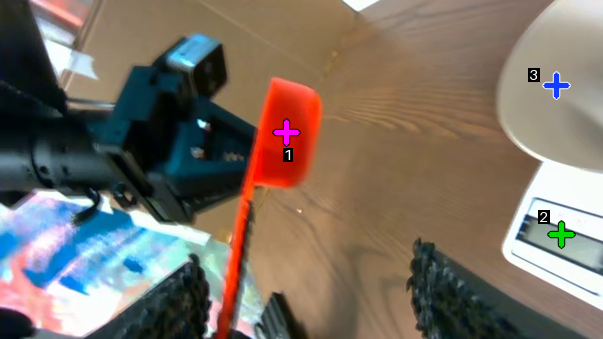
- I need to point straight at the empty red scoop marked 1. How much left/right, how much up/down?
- left by 0.006 m / up by 0.024 m
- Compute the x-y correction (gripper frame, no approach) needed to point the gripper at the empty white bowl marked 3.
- right by 0.211 m / up by 0.029 m
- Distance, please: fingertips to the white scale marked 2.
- approximately 0.258 m
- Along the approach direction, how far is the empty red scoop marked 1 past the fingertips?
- approximately 0.073 m
